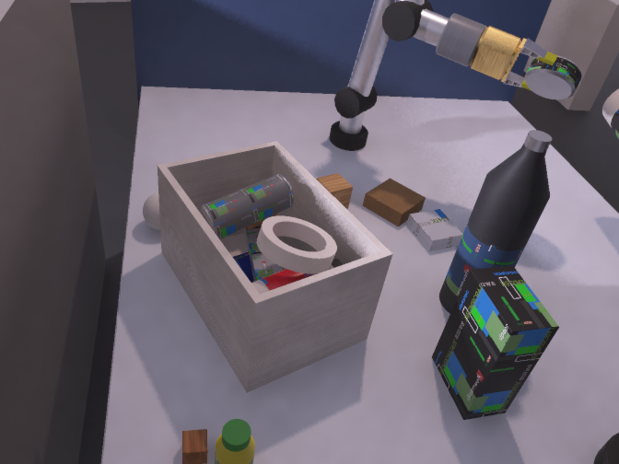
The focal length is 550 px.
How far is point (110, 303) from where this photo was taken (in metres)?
1.58

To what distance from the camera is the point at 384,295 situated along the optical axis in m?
0.89

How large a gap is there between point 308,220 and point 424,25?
410 mm

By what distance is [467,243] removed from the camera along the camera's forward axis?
0.81m

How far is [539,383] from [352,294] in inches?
12.54

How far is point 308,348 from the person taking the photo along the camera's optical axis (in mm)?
731

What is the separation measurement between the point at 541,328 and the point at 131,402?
1.640ft

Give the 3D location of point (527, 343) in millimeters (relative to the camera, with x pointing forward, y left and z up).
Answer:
(638, -253, -130)

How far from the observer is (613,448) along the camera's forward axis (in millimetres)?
681

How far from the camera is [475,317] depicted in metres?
0.68

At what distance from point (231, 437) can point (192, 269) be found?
277mm

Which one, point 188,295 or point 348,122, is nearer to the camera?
point 188,295

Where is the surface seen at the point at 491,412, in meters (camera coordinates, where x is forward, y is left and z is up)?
(0.731, -0.243, -0.241)

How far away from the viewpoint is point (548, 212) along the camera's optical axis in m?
1.14

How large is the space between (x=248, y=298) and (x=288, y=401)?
0.17m

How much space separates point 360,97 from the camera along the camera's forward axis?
1156 mm

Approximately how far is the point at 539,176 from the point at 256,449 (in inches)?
19.58

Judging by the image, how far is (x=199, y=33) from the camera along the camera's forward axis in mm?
1287

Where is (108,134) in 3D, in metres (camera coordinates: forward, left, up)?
(2.276, 0.838, 0.404)
